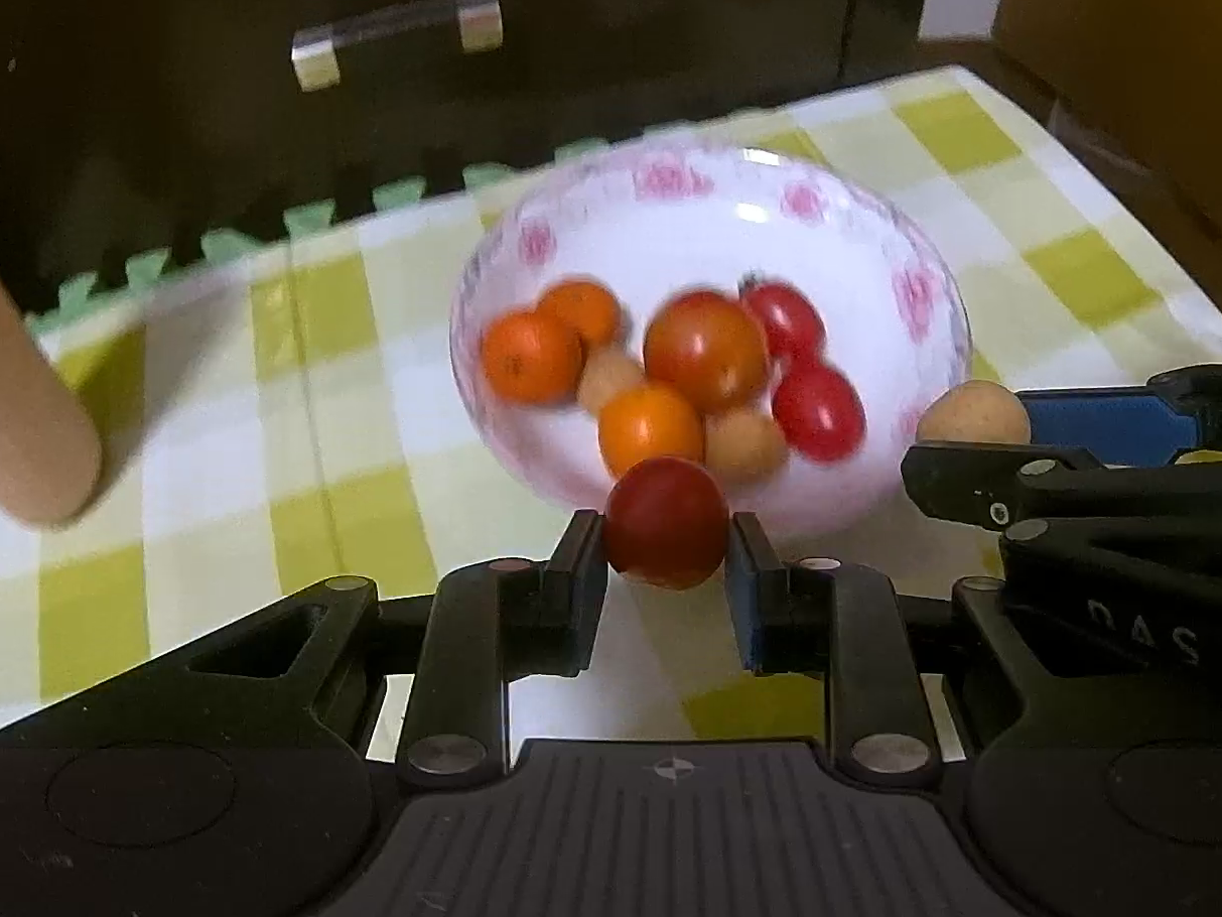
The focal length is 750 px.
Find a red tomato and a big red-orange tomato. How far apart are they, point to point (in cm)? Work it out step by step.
Red tomato: at (666, 520), depth ~ 14.4 cm
Big red-orange tomato: at (705, 343), depth ~ 24.3 cm
Difference across the image ~ 3.8 cm
Depth difference = 24.3 - 14.4 = 9.9 cm
Total distance = sqrt(difference across the image**2 + depth difference**2) = sqrt(3.8**2 + 9.9**2) = 10.6 cm
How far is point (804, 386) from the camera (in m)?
0.24
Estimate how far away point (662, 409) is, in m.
0.23
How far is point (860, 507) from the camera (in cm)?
21.9
